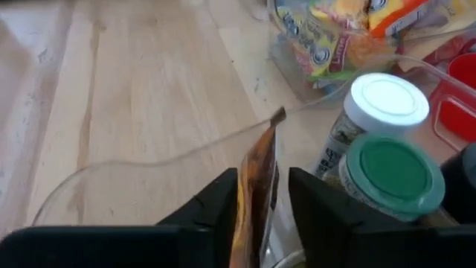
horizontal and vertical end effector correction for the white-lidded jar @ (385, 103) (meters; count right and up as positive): 0.077, 0.023
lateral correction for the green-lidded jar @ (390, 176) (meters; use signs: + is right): 0.061
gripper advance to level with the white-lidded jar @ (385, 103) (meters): 0.045
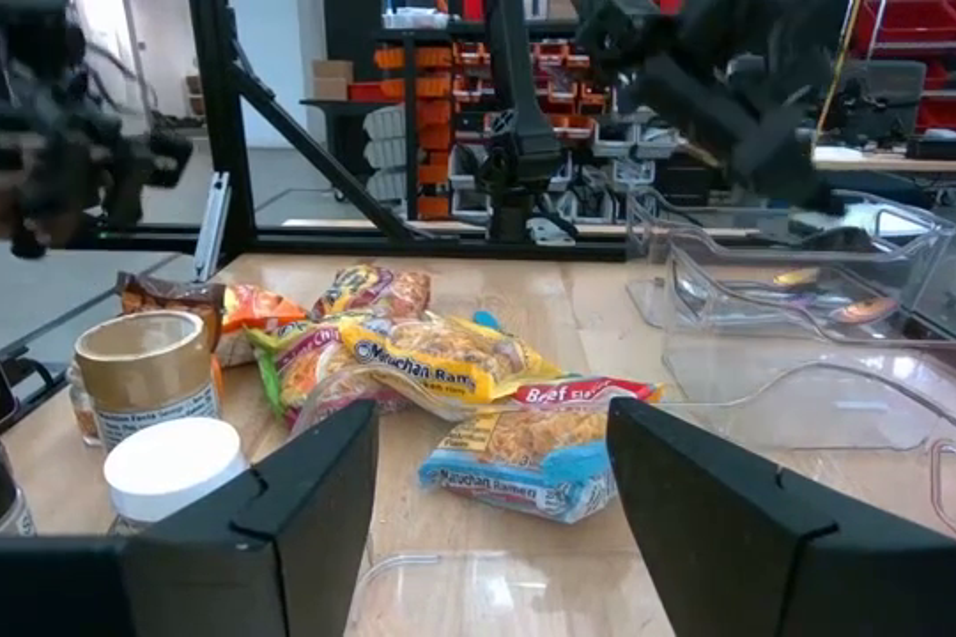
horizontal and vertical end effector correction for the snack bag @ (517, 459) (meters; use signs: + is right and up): 0.036, -0.130
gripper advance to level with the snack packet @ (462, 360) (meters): 0.248
